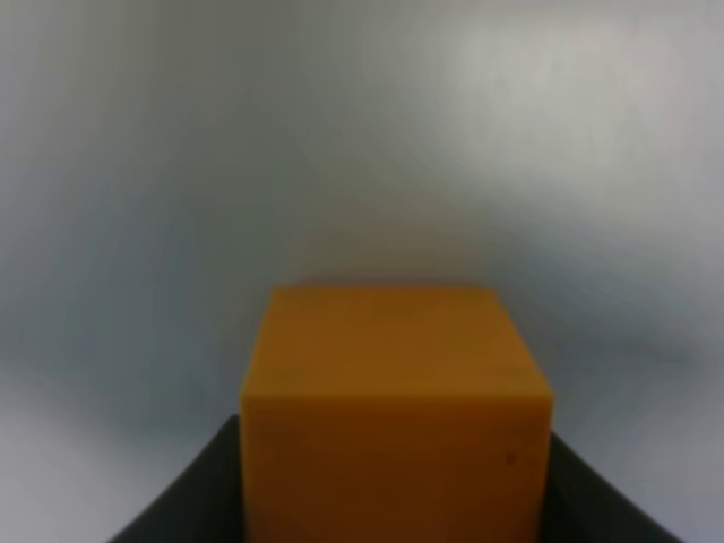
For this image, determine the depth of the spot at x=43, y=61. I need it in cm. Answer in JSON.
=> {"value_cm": 12.6}
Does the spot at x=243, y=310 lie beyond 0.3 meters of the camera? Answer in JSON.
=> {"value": false}
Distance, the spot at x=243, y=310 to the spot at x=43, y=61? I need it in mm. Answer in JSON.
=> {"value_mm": 60}
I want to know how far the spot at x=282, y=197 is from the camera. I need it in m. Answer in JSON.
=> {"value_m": 0.133}
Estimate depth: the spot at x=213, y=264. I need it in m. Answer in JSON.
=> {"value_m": 0.140}
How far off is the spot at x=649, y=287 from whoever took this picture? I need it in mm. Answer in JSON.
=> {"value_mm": 135}
